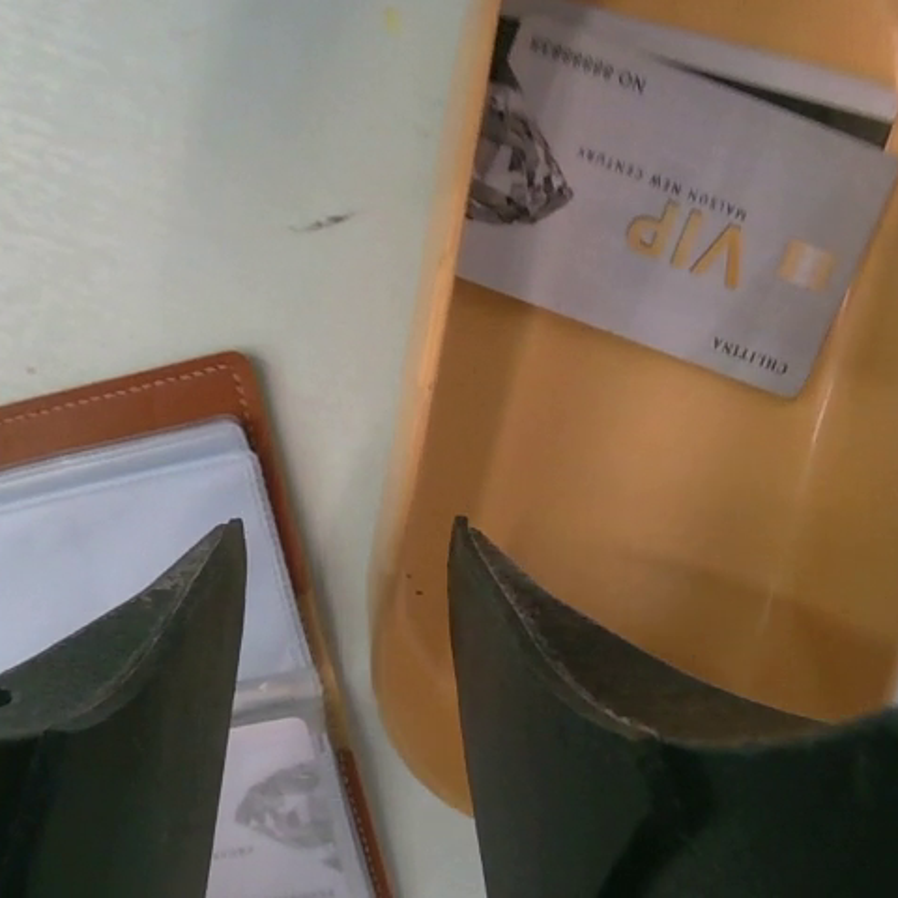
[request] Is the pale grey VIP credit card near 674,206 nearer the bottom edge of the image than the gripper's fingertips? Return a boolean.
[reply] False.
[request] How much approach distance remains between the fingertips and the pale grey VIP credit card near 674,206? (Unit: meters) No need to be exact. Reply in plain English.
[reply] Approximately 0.06 metres.
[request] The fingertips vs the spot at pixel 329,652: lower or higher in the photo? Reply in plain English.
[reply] The fingertips are higher in the photo.
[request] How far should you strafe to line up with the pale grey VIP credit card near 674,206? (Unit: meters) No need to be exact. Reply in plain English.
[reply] Something like 0.07 metres right.
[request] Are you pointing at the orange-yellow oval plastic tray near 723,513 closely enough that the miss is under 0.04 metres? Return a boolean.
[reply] False
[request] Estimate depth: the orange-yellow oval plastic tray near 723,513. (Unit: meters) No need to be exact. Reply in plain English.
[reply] Around 0.19 metres.
